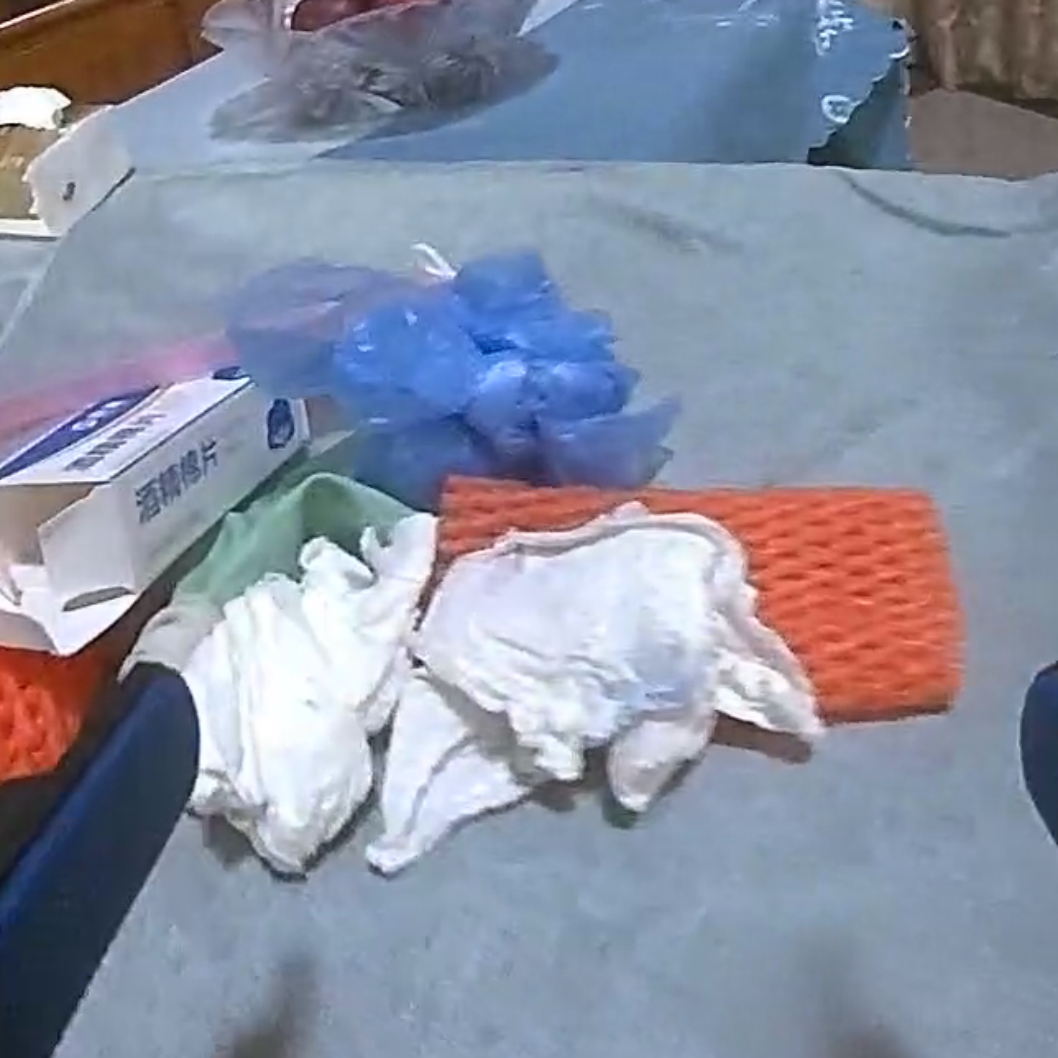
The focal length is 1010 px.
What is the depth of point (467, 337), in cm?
26.3
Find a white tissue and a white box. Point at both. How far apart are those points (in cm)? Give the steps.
White tissue: pixel (613, 636), depth: about 20.6 cm
White box: pixel (76, 524), depth: about 21.2 cm
Difference in the image plane: about 12.8 cm
Depth difference = 21.2 - 20.6 = 0.6 cm
Total distance = sqrt(difference in the image plane^2 + depth difference^2) = sqrt(12.8^2 + 0.6^2) = 12.8 cm
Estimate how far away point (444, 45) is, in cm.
60.8
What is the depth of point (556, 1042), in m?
0.165
